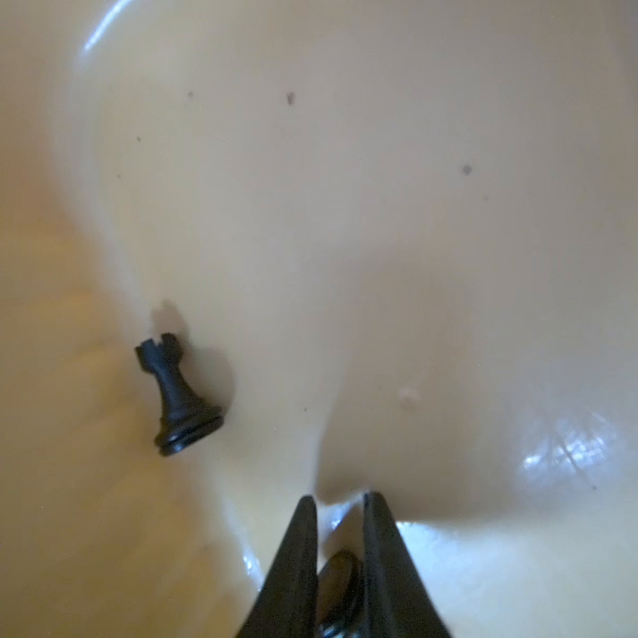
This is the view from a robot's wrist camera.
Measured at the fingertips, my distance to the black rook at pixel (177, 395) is 5.2 cm.
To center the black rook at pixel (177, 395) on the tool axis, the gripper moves 4.2 cm left and 2.5 cm up.
